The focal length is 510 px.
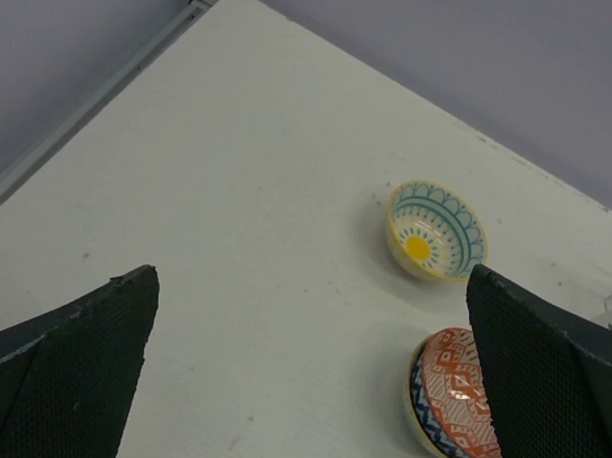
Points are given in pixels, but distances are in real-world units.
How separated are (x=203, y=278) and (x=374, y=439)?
20.5 centimetres

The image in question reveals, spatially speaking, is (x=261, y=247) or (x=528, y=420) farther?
(x=261, y=247)

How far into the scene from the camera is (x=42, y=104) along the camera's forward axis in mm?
514

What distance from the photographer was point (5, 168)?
488 mm

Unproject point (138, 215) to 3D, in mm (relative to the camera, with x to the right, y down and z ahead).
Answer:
(-154, -13, 477)

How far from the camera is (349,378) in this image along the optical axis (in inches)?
18.13

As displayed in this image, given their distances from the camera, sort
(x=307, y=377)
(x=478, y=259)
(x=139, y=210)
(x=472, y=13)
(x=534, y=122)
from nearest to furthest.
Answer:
(x=307, y=377), (x=139, y=210), (x=478, y=259), (x=472, y=13), (x=534, y=122)

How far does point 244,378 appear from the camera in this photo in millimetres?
428

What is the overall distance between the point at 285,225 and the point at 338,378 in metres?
0.163

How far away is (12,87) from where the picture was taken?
458 mm

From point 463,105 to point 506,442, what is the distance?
27.93 inches

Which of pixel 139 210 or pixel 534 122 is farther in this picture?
pixel 534 122

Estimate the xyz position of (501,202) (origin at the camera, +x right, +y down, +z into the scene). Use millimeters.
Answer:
(265, -37, 680)

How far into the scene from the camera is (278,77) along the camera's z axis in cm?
65.4

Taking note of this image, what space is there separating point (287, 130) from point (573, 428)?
0.552m

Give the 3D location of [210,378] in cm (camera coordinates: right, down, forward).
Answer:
(-7.7, 12.1, 41.9)

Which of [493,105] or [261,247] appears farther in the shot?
[493,105]

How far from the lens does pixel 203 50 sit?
63.2cm

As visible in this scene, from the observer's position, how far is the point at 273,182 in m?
0.556

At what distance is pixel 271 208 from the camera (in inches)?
21.08

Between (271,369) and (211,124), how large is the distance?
0.279 meters

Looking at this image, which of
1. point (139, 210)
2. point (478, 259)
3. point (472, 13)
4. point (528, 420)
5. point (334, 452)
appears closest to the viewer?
point (528, 420)

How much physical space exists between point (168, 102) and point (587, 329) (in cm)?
53.8
